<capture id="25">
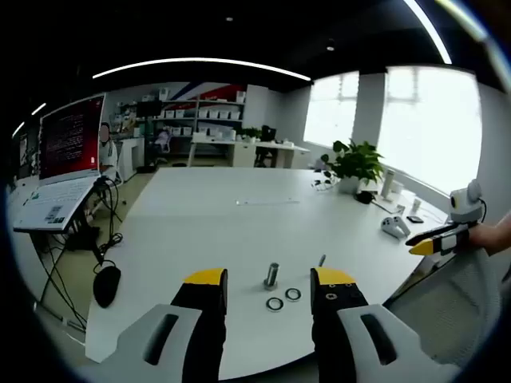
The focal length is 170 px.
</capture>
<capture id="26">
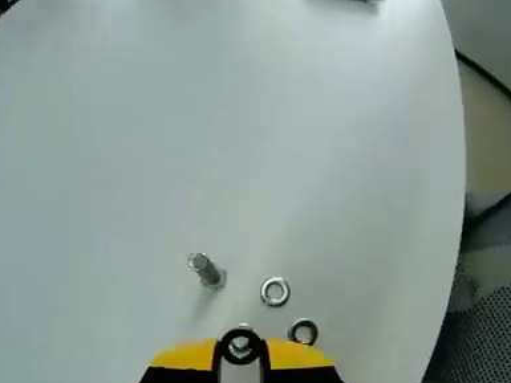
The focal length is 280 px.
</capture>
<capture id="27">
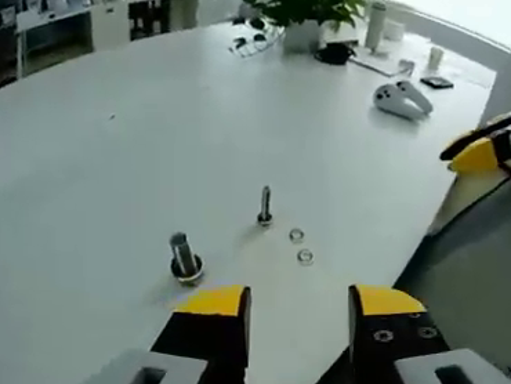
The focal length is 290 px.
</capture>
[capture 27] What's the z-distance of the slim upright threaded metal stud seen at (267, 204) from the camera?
36.1 cm

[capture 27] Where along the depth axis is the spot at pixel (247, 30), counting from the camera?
116.8 cm

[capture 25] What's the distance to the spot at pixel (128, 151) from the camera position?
241.0 cm

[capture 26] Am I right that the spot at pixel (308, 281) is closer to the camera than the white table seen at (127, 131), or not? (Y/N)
Y

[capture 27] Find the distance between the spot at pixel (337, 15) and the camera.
84.2 cm

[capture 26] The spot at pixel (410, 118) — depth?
24.9 cm

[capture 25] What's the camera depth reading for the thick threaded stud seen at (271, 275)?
31.3 cm

